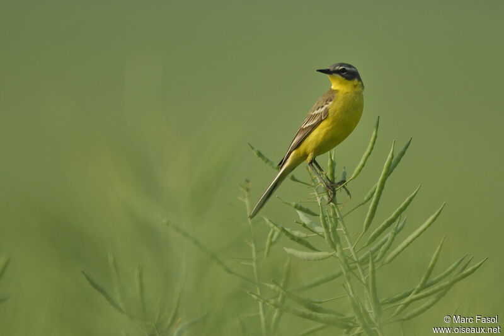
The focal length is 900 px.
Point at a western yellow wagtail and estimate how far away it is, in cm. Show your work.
Position in the image: (323, 127)
Endpoints: (251, 217), (357, 72)
Apparent size = sqrt((357 - 251)^2 + (217 - 72)^2) = 180 px
Physical size: about 14.2 cm
Distance from the camera = focal length * physical size / apparent size = 900 * 14.2 / 180 = 71.0 cm
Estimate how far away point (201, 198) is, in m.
0.414
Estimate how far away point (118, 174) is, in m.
0.427
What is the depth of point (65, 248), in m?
0.401
